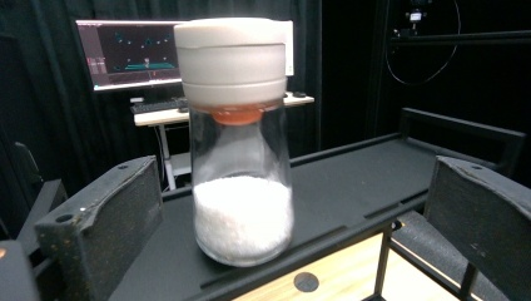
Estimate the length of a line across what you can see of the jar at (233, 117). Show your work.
True span ≈ 12.7 cm
Edge pixels: (229, 18), (241, 266)
Span in the image = √((241 - 229)² + (266 - 18)²) = 248 px
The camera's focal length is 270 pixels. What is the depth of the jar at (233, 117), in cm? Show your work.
Depth = focal length × true span / span in the image = 270 × 12.7 / 248 = 13.8 cm
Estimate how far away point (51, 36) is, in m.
1.624
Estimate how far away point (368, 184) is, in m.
0.236
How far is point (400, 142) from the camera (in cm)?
34.0
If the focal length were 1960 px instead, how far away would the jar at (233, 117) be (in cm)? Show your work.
Depth = focal length × true span / span in the image = 1960 × 12.7 / 248 = 100.4 cm
